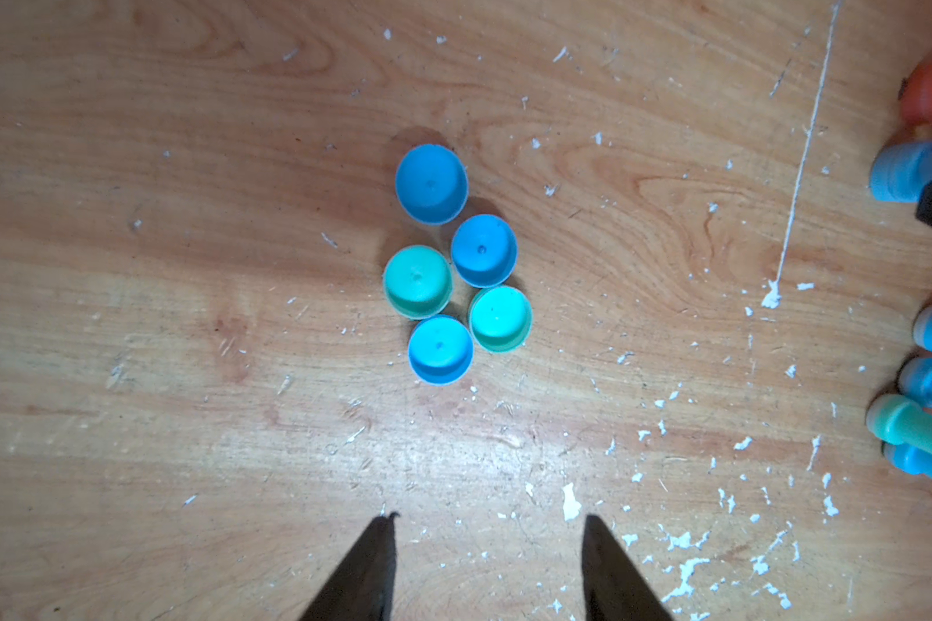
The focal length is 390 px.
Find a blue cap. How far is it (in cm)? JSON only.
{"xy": [433, 183], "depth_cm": 14.5}
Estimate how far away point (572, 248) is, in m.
0.168
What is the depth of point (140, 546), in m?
0.155
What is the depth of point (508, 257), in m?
0.157
